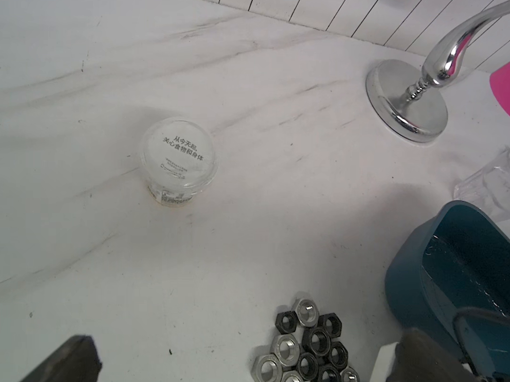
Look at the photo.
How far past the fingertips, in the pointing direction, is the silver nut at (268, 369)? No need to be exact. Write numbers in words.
eleven centimetres
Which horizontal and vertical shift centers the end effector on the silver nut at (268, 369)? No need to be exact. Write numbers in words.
three centimetres right and nineteen centimetres down
